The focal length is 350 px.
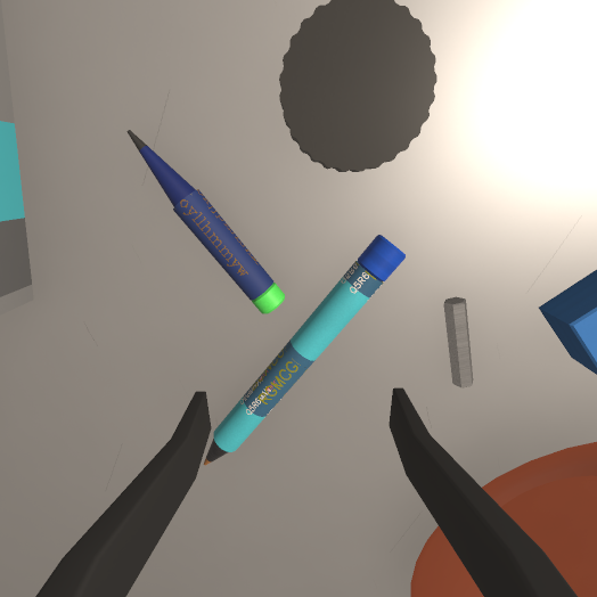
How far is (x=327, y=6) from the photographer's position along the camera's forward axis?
4.30 inches

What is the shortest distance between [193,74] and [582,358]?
0.19 m

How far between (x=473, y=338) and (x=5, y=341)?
0.22 meters

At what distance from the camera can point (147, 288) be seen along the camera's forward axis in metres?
0.16

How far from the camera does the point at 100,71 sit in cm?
12.9

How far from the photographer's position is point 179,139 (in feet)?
0.45

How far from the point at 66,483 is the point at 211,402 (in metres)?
0.10

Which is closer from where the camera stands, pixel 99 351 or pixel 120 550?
pixel 120 550

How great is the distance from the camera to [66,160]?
139mm

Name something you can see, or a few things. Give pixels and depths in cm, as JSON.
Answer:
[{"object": "cap", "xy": [357, 82], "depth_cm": 11.6}, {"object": "plate", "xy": [554, 517], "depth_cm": 19.3}, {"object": "marker", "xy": [307, 344], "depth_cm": 14.9}]

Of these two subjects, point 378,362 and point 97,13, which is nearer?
point 97,13

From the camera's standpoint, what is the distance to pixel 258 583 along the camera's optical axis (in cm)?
22.0

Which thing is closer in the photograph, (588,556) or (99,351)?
(99,351)

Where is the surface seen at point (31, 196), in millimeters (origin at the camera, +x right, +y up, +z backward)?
(-109, 42, -144)

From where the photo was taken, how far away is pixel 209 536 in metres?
0.21

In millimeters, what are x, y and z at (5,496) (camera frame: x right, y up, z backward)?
(-167, -112, -198)

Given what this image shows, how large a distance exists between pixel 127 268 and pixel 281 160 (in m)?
0.08

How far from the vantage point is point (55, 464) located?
7.47 inches
